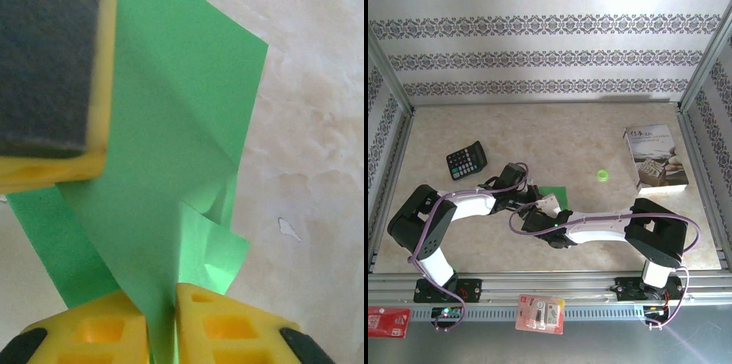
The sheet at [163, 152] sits 4.9 in from the camera.
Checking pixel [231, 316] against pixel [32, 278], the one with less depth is pixel [231, 316].
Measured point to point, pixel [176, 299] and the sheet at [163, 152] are 2.5 in apart.
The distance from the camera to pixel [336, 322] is 6.0 in.
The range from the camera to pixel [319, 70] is 7.0 in.
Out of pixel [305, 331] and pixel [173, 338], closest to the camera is pixel [173, 338].
